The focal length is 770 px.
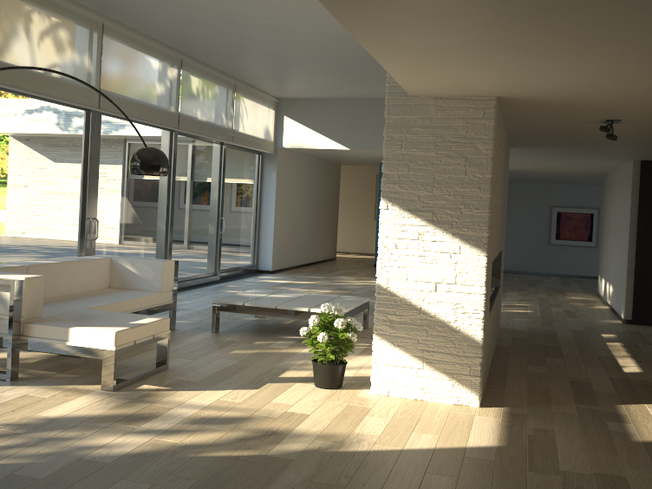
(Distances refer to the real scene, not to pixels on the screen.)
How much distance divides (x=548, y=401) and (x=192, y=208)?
641 centimetres

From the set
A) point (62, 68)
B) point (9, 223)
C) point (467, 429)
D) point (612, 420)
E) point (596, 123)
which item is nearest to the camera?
point (467, 429)

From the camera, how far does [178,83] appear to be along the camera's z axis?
9458 millimetres

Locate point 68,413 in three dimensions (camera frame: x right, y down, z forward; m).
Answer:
(-1.42, 0.93, 4.21)

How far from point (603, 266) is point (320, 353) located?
829cm

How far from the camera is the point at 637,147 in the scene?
7787 millimetres

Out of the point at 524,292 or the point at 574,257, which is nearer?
the point at 524,292

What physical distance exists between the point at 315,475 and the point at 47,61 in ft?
16.3

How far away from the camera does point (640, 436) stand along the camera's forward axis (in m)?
4.52

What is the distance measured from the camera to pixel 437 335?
16.3 feet

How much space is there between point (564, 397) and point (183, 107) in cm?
615

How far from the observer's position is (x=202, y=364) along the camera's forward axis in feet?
18.6

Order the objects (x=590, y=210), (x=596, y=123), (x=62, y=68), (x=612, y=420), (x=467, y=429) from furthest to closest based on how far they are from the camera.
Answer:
(x=590, y=210), (x=62, y=68), (x=596, y=123), (x=612, y=420), (x=467, y=429)

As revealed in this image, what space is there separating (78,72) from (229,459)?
496 centimetres

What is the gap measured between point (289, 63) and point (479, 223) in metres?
5.69

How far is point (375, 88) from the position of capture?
11.6m

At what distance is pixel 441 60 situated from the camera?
376cm

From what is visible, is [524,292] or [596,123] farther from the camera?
[524,292]

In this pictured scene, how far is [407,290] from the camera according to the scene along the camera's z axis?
5.01 m

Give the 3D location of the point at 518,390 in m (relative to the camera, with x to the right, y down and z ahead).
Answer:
(1.34, 1.01, 5.49)

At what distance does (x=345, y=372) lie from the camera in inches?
225

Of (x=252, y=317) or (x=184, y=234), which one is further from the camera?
(x=184, y=234)

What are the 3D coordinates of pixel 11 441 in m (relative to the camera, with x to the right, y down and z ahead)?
(-1.52, 0.95, 3.66)
